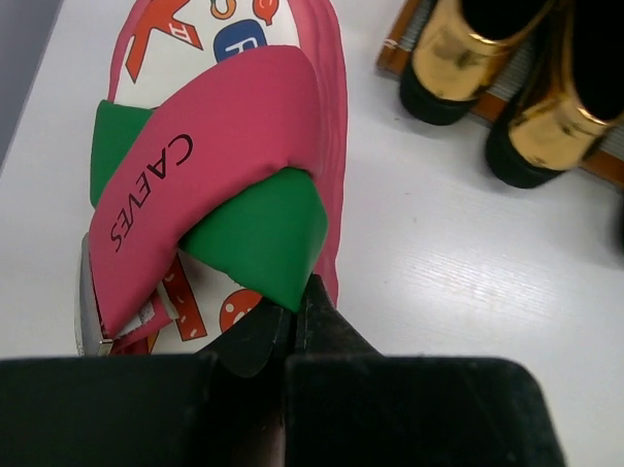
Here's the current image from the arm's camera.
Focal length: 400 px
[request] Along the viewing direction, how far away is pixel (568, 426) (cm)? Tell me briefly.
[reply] Relative to the camera, pixel (568, 426) sits at a depth of 36.7 centimetres.
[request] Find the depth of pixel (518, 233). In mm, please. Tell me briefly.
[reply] Pixel (518, 233) appears at a camera distance of 382 millimetres.
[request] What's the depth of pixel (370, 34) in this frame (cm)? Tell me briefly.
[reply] The estimated depth of pixel (370, 34) from the camera is 39.6 centimetres.
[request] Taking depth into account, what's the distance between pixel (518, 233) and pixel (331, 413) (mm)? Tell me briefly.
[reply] Pixel (518, 233) and pixel (331, 413) sit about 402 millimetres from each other.
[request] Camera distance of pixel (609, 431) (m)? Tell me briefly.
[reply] Pixel (609, 431) sits 0.367 metres from the camera.
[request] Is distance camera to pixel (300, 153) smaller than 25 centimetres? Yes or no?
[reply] Yes
